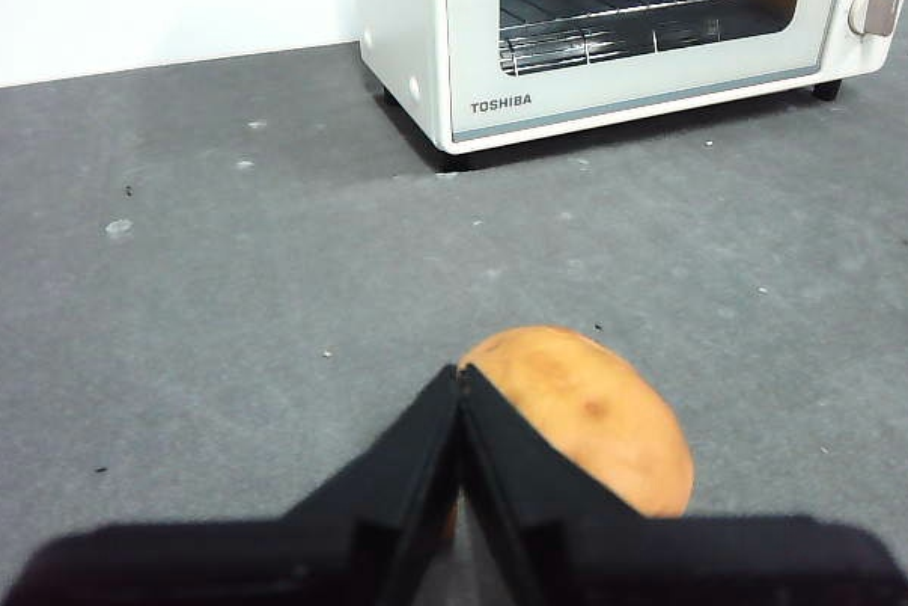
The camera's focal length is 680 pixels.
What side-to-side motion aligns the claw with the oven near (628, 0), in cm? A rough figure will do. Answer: Right by 11 centimetres.
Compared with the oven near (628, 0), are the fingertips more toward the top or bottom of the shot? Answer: Bottom.
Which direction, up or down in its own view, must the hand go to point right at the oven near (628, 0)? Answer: Up.
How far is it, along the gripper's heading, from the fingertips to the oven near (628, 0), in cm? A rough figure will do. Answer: 36 centimetres.
